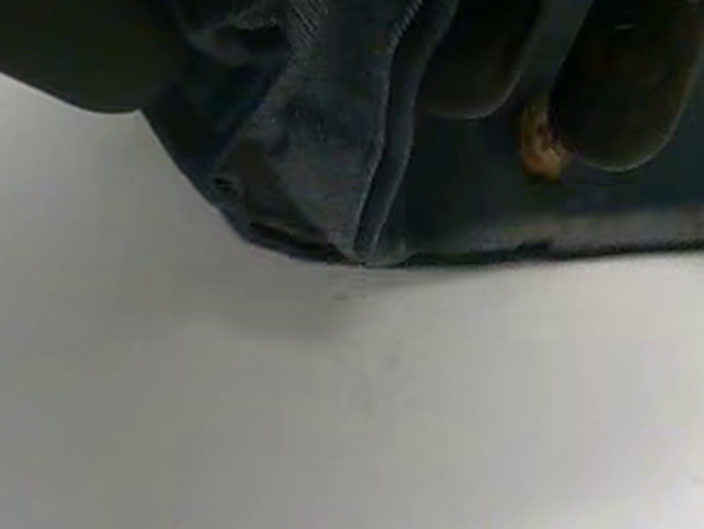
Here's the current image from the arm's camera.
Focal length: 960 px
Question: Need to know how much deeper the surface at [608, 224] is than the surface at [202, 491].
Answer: 3.3 centimetres.

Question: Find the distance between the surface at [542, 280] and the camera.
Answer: 22.5 centimetres.

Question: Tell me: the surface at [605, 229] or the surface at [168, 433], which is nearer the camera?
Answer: The surface at [168, 433].

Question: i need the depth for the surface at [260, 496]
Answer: 20.3 centimetres.

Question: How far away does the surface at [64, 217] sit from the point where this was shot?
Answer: 19.9 centimetres.

